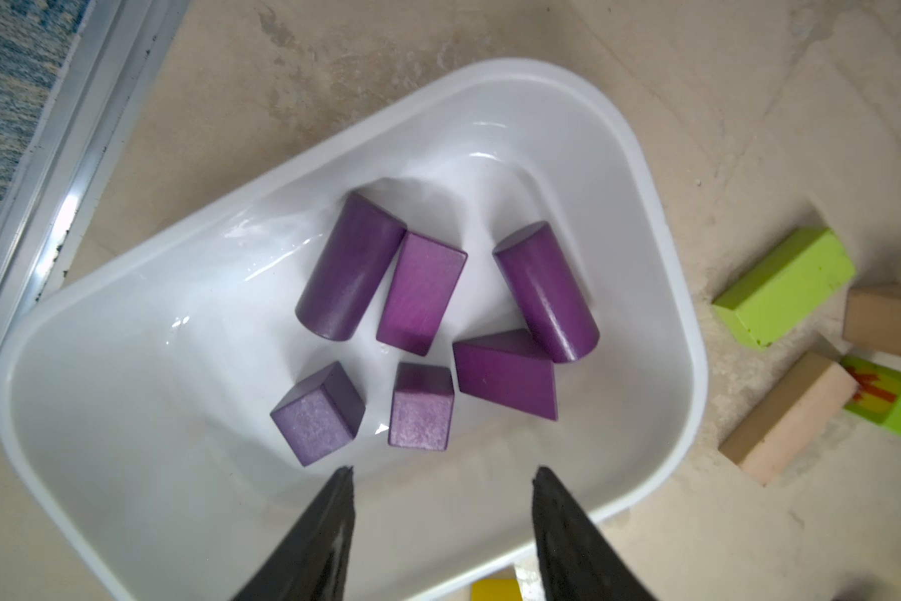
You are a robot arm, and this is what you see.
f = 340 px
1. What planar move lines the claw up with the cylinder seen at (350, 266), no forward motion?
4.1 cm left, 3.2 cm up
2. Compute the distance between the fingertips and the cube seen at (422, 406).
6.2 cm
3. How far in the gripper's pointing direction does the white storage bin seen at (657, 208) lie beyond the fingertips?
4.8 cm
4. The gripper must shift which way to line up with the wedge seen at (505, 372), left or right?
right
5. Need to align with the white storage bin seen at (657, 208): what's my horizontal and vertical correction?
7.0 cm right, 6.1 cm up
